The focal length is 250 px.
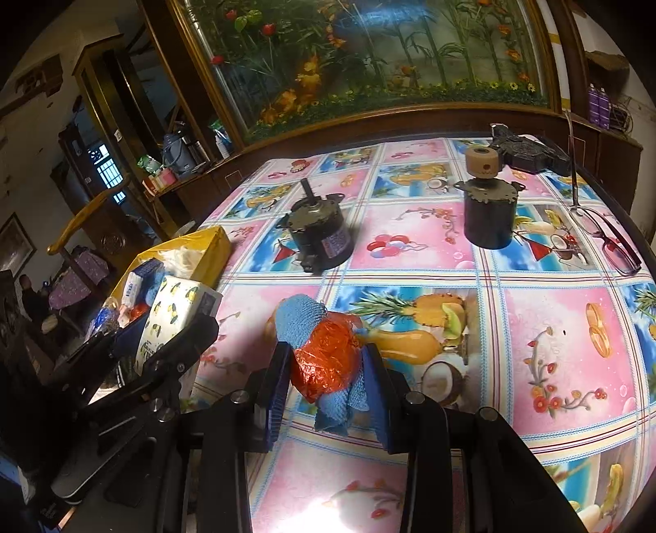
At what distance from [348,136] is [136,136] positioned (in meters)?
1.86

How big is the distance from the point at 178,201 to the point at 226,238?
6.541ft

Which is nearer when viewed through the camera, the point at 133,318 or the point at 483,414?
the point at 483,414

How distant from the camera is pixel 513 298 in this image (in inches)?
6.59

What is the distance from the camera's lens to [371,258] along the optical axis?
0.849ft

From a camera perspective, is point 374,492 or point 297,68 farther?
point 297,68

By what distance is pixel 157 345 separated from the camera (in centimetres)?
12.7

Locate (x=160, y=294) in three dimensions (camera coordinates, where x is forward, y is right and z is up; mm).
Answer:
(147, -113, -9)

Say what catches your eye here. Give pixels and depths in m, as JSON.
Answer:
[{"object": "shaft", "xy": [308, 189], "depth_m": 0.241}, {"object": "tan wheel", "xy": [481, 165], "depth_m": 0.174}, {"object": "fruit-patterned plastic tablecloth", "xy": [533, 328], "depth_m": 0.143}]

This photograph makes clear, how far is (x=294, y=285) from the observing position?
10.56 inches

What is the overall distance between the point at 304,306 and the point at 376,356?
4.7 cm

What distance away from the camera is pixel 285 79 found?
1011 mm

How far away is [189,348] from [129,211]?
4.37 metres

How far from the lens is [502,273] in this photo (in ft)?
0.62

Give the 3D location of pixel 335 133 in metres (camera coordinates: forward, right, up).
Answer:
(1.139, 0.059, 0.768)

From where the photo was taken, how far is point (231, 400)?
75mm

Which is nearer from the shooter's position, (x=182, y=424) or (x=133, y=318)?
(x=182, y=424)

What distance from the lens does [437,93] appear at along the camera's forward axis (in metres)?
0.86
